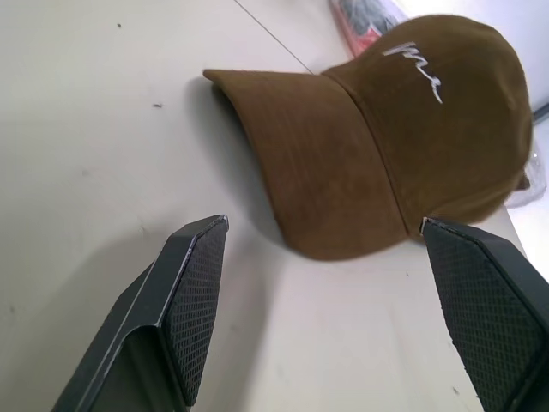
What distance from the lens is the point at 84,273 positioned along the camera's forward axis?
0.099 m

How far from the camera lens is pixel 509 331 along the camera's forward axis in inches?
2.44

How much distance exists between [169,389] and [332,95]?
0.178 m

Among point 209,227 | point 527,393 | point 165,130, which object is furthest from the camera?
point 165,130

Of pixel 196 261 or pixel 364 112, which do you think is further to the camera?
pixel 364 112

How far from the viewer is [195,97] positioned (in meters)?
0.184

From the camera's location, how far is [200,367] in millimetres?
74

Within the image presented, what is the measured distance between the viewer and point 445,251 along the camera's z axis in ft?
0.283

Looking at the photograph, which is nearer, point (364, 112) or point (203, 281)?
point (203, 281)

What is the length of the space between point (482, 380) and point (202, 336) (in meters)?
0.061

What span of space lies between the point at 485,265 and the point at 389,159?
0.140 meters

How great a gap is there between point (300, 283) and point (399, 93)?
12.8cm

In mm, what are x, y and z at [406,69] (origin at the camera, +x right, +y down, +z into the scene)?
(82, -82, 202)

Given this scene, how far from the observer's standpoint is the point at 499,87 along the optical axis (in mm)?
191

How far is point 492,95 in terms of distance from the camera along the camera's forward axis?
7.58 inches

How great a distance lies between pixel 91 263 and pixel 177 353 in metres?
0.055

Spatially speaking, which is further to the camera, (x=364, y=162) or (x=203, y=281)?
(x=364, y=162)

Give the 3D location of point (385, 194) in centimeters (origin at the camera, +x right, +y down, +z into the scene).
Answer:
(6.5, -0.6, 19.0)

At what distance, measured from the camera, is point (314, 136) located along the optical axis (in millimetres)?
179

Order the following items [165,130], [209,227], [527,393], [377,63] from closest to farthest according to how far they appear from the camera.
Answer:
1. [527,393]
2. [209,227]
3. [165,130]
4. [377,63]

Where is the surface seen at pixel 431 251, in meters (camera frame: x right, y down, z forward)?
(0.046, 0.013, 0.095)

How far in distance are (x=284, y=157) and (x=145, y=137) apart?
0.213 ft

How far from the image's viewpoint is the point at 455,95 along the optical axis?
195 mm
